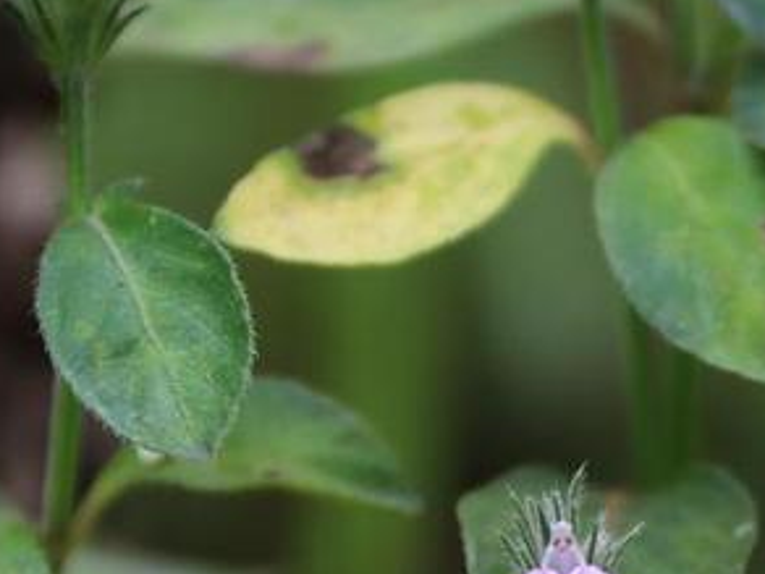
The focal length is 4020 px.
In the real world, the longest dimension of the yellowing leaf at (396, 176) is about 2.3 centimeters.
The camera is separated from the yellowing leaf at (396, 176) by 24.5 centimeters.
To fit around the yellowing leaf at (396, 176), the fingers should spread 0.9 centimeters.
